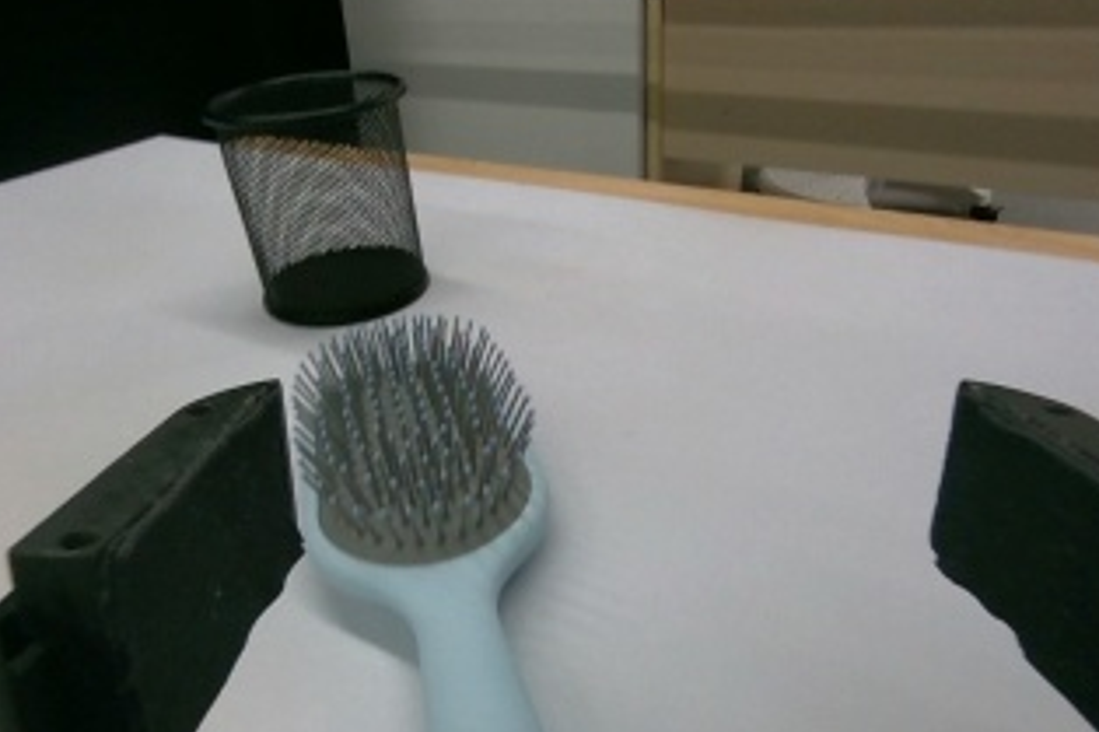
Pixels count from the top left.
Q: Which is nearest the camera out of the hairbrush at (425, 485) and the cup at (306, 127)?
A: Looks like the hairbrush.
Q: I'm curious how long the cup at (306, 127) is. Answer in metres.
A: Best guess, 0.126 metres.
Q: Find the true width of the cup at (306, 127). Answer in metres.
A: 0.074 metres or so.
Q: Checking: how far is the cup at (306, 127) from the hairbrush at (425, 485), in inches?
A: ~7.0 inches
